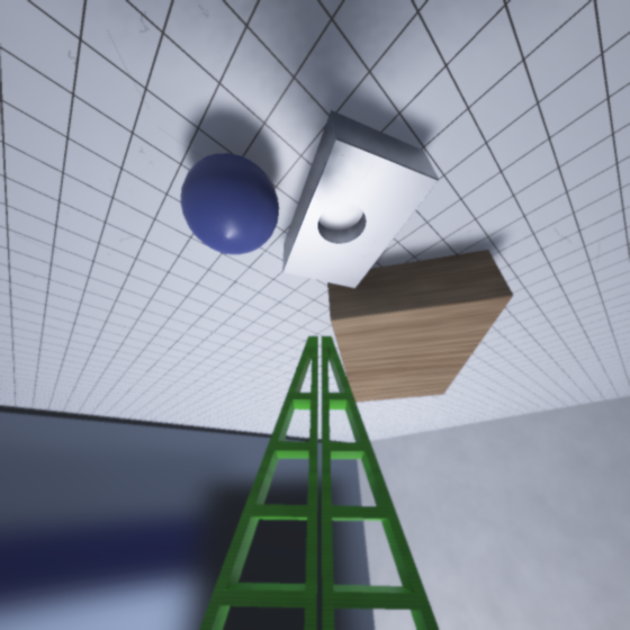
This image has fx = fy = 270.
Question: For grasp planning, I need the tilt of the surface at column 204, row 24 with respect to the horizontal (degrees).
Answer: roughly 0°

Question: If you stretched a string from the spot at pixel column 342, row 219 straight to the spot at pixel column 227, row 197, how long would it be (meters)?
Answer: roughly 0.061 meters

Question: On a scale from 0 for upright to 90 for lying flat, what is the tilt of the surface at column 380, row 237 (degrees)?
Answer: roughly 90°

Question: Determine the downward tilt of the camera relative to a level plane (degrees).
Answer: roughly 33°

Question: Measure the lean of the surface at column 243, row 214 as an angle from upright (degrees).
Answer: roughly 54°

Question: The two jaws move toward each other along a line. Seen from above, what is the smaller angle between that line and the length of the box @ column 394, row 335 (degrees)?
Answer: roughly 79°

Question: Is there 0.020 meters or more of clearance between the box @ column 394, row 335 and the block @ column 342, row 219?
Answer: no

